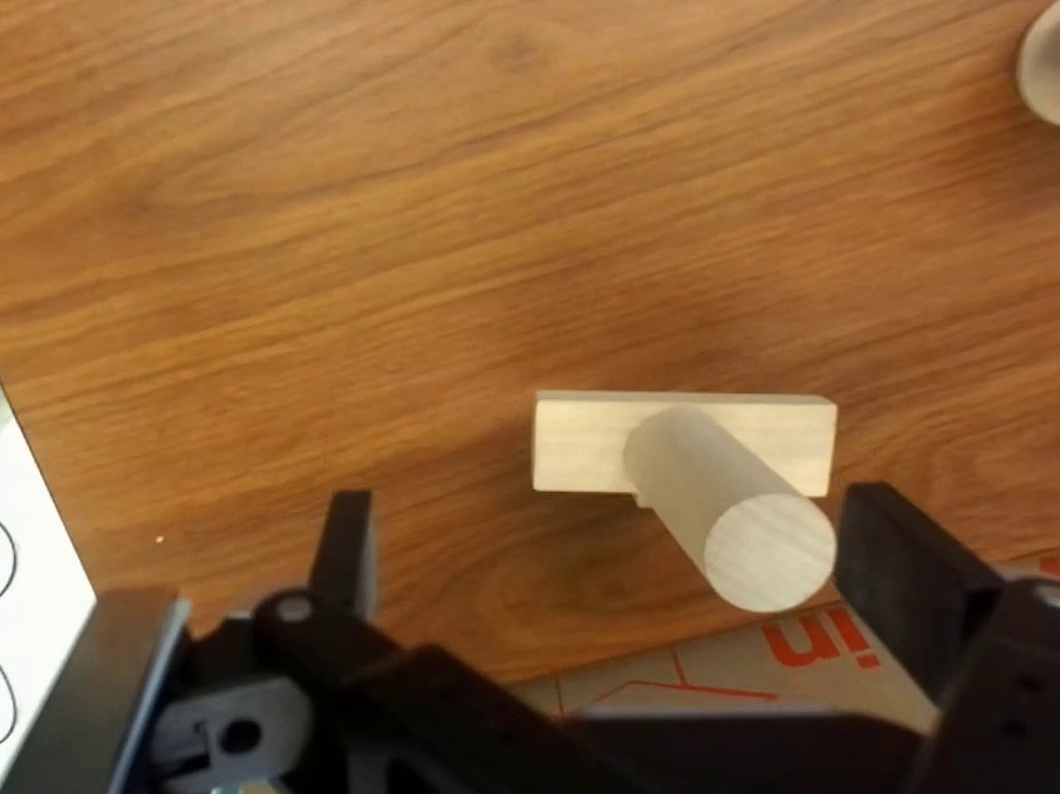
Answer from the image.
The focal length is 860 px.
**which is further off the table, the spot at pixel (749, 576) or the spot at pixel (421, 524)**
The spot at pixel (749, 576).

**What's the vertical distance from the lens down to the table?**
29.7 centimetres.

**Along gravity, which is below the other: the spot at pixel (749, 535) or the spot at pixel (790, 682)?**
The spot at pixel (790, 682).

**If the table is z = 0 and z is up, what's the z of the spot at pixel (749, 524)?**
10.5 centimetres.

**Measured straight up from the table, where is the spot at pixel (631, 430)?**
4.4 centimetres.

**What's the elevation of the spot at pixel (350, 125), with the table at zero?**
0.0 centimetres.

